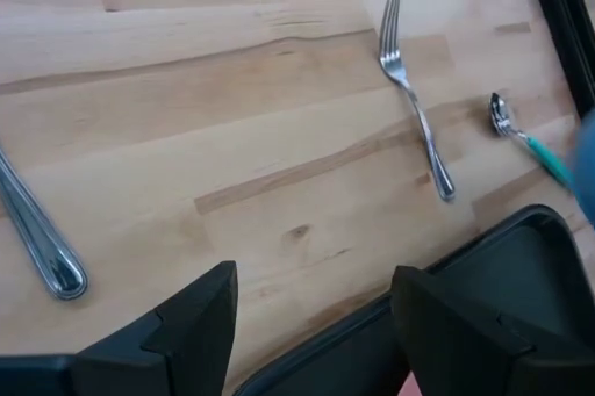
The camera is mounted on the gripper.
If a curtain were drawn across the photo starting from the right edge, would the green handle near column 532, row 143 be hidden before the centre is? Yes.
Suppose the image is mirrored across its vertical midline. Is the green handle near column 532, row 143 then left or right of centre? Left.
